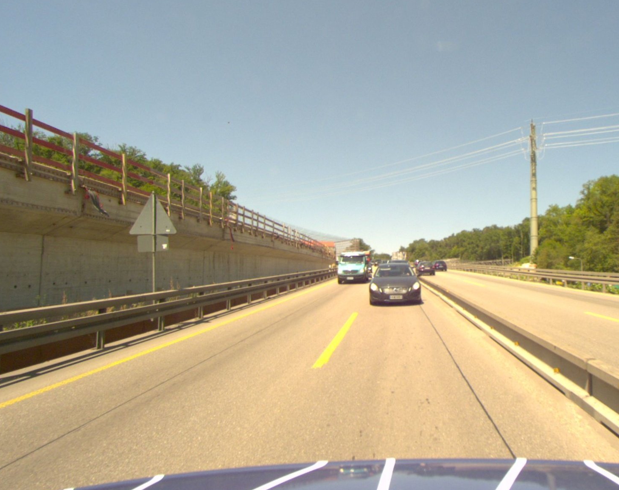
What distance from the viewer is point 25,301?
41.3 feet

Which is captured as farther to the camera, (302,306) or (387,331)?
(302,306)

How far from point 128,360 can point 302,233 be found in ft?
114

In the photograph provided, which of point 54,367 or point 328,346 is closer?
point 328,346

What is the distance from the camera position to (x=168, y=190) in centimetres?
1720

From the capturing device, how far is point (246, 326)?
10978 mm

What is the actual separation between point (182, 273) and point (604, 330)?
18.1 metres

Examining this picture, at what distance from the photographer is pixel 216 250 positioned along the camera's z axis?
930 inches

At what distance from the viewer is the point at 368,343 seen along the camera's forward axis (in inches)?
301

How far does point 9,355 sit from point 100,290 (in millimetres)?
9360

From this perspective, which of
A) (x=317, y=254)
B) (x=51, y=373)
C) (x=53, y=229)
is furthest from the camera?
(x=317, y=254)

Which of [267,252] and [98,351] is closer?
[98,351]

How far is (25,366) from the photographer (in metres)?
7.89

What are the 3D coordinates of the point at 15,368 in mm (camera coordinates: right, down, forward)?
(-4821, 2133, 7730)

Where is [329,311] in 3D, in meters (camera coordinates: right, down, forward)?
(0.82, 2.26, 13.12)

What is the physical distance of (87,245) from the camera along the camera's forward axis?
14749 millimetres

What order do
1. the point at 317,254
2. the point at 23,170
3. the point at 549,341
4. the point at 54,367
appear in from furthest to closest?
1. the point at 317,254
2. the point at 23,170
3. the point at 54,367
4. the point at 549,341

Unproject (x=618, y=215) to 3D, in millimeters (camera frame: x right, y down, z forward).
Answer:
(62826, -6296, 67395)

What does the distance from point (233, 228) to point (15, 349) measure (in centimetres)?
1749

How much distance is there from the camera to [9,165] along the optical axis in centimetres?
1104

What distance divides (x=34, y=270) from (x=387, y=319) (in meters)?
10.1

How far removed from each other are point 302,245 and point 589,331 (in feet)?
117

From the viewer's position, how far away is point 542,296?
14.8 meters
